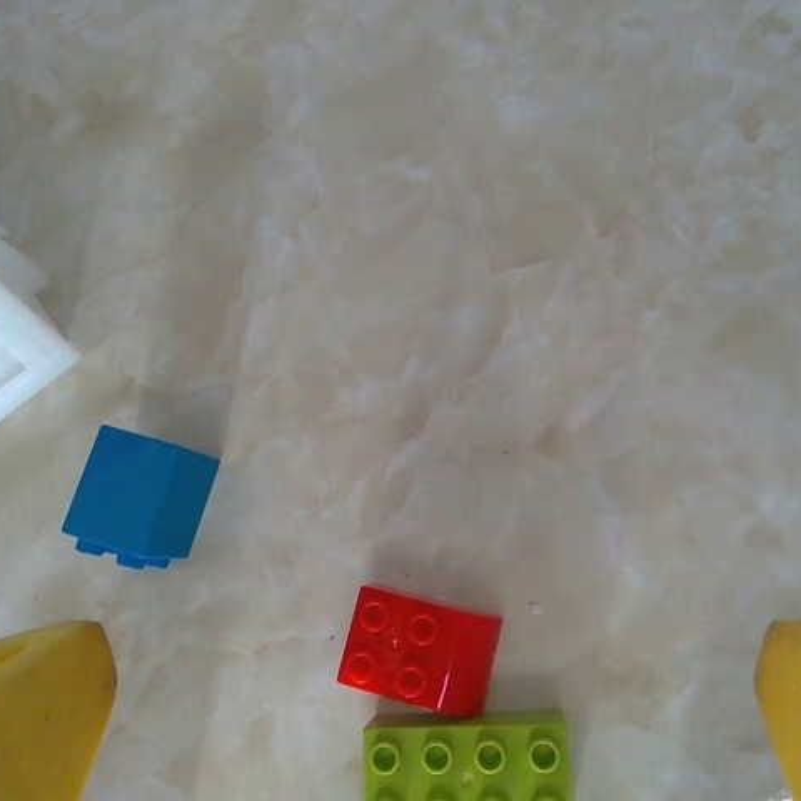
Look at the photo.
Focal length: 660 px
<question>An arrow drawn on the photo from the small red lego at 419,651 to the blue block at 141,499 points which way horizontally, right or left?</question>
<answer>Left.</answer>
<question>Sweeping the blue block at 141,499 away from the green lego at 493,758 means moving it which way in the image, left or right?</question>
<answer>Left.</answer>
